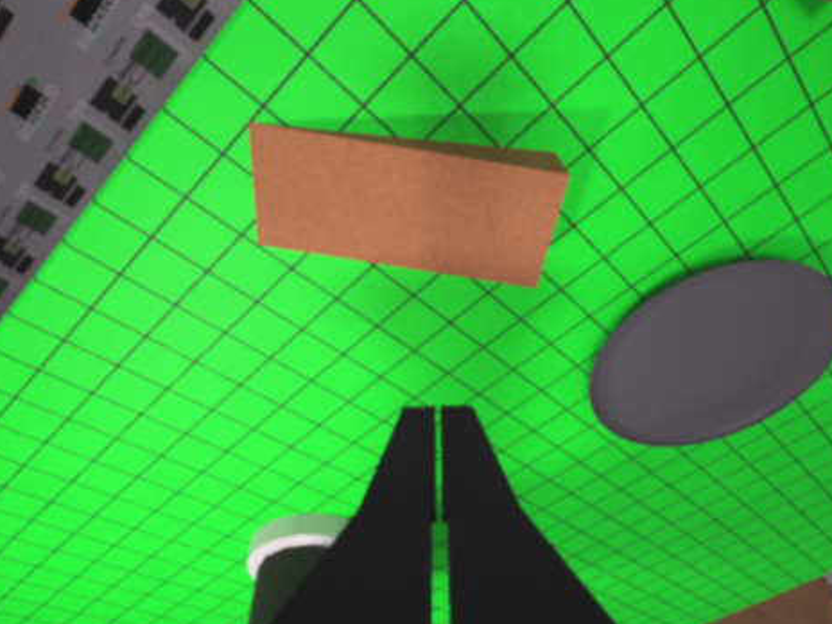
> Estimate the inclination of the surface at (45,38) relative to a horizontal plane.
0°
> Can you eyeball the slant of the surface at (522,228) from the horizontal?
10°
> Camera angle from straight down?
40°
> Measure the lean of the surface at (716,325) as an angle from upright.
90°
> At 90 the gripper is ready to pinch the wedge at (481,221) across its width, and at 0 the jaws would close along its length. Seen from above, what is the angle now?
8°
